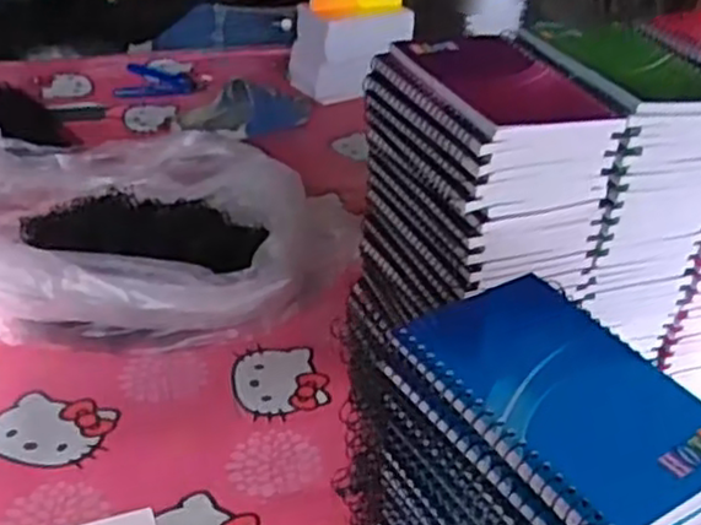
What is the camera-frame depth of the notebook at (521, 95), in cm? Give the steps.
Edges: (390, 49), (624, 122)
Real span across the view ≈ 13.7 cm
Span in the image = √((624 - 390)² + (122 - 49)²) = 245 px
Focal length ≈ 850 px
Distance from the camera = focal length · real span / span in the image = 850 · 13.7 / 245 = 47.5 cm
